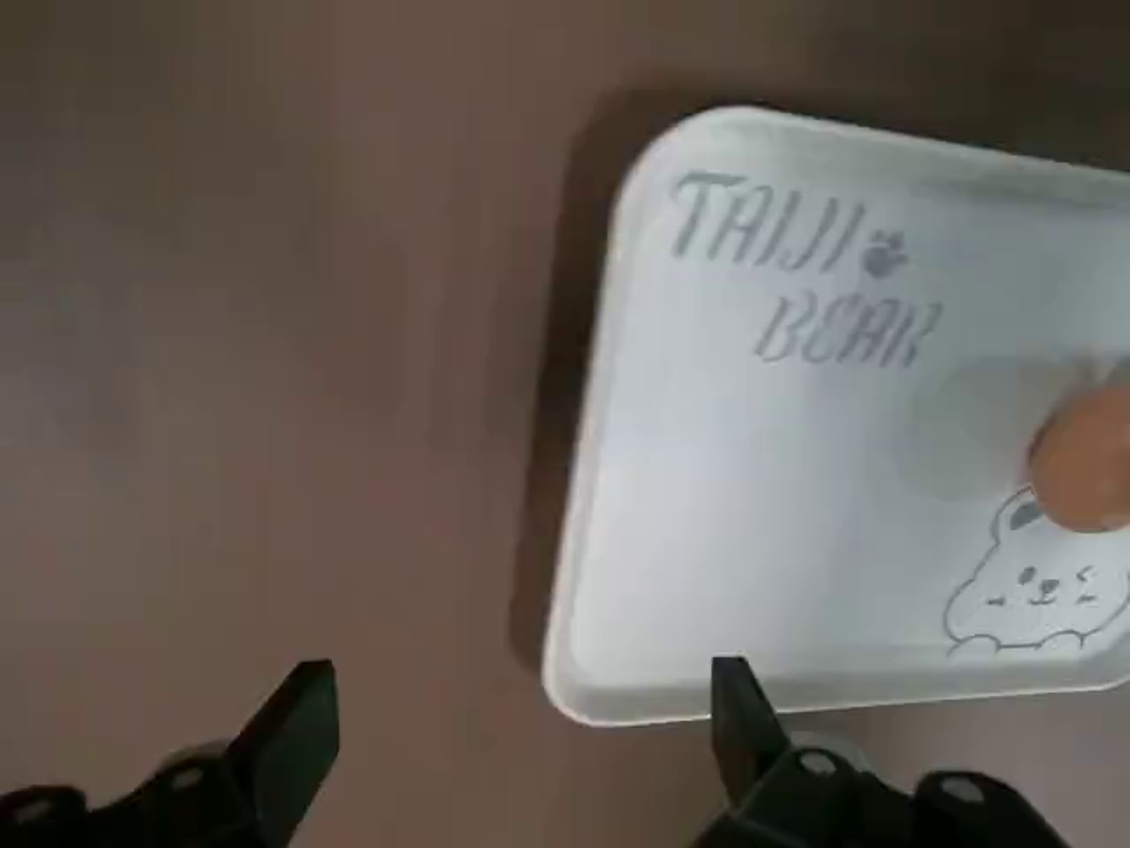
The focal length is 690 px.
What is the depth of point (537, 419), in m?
0.223
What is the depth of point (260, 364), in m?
0.198
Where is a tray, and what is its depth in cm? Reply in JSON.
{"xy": [850, 318], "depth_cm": 22.7}
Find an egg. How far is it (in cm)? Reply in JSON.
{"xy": [1081, 454], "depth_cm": 25.9}
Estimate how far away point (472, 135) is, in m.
0.184
